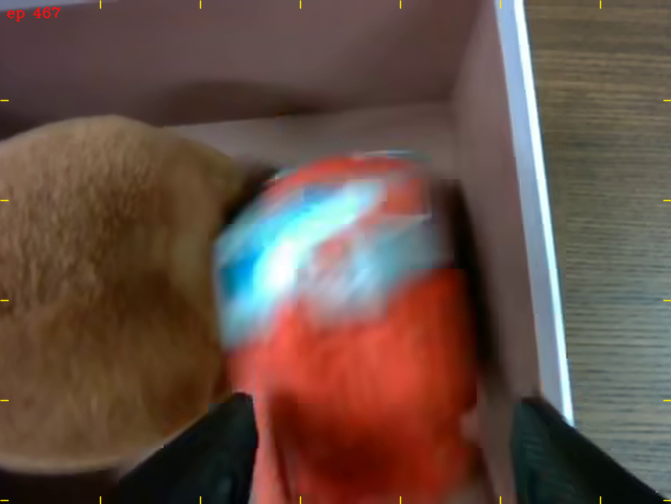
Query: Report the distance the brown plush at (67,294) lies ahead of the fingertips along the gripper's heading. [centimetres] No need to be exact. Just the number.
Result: 2
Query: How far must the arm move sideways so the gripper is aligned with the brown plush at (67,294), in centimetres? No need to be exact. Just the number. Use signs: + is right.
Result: -7
